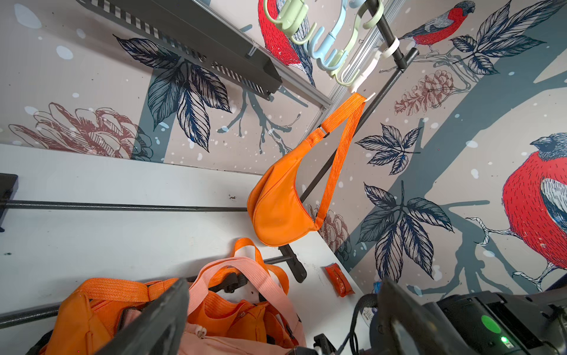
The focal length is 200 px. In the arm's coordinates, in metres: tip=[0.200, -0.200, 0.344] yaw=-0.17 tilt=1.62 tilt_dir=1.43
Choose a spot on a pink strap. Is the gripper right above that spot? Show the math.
Pink strap: at (270, 291)
Where the gripper would land: below the image
Gap right in the image ≈ 0.132 m
Gap up in the image ≈ 0.217 m
Image right, in the arm's axes = (cos(yaw), sin(yaw)) = (cos(-0.17), sin(-0.17)) = (0.986, -0.169)
Image up, in the arm's axes = (-sin(yaw), cos(yaw)) = (0.169, 0.986)
Move = gap right · image right + gap up · image up = 0.132 · (0.986, -0.169) + 0.217 · (0.169, 0.986) = (0.167, 0.192) m
Goal = tip + move = (0.200, -0.200) + (0.167, 0.192) = (0.367, -0.008) m
Length of the move = √(0.167² + 0.192²) = 0.254 m
Lined up (within 0.02 m)? 0.254 ≥ 0.02, so no
